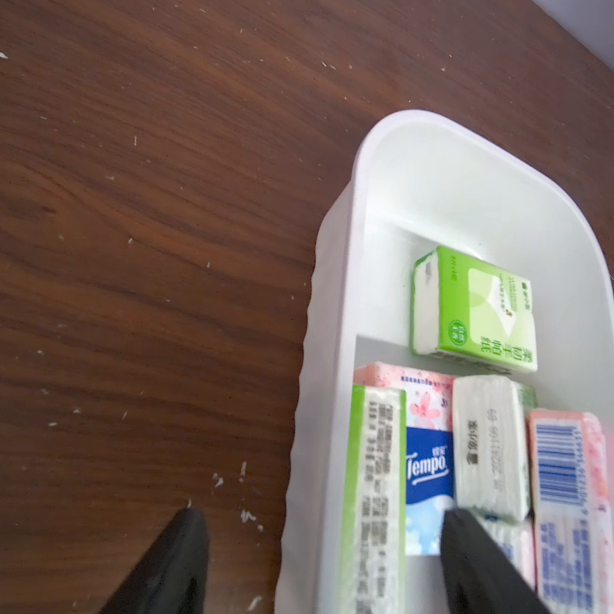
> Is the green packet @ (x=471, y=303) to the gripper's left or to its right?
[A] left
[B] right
[B] right
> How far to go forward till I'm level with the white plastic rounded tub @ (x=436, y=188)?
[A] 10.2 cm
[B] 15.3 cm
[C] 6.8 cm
[B] 15.3 cm
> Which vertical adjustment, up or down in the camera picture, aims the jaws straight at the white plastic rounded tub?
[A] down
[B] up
[B] up
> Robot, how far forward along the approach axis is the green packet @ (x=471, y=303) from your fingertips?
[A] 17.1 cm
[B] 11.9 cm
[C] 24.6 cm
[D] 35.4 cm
[B] 11.9 cm
